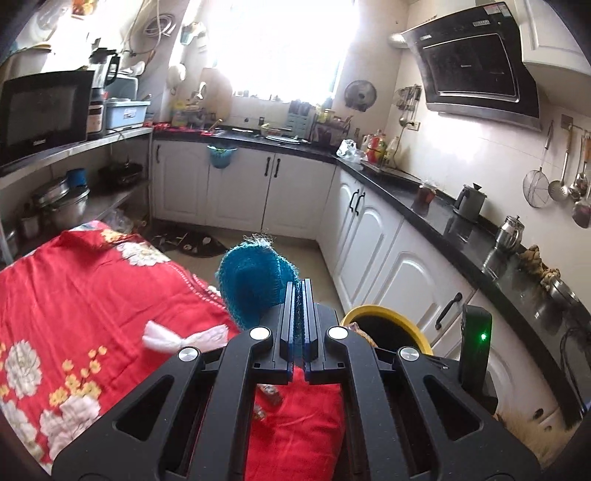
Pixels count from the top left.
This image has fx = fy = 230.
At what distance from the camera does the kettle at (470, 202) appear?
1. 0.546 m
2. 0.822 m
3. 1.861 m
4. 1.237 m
2
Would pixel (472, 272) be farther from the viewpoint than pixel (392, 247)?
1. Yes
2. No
2
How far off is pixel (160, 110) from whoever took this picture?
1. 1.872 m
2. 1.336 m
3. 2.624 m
2
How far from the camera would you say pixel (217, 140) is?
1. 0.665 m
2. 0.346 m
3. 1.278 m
3
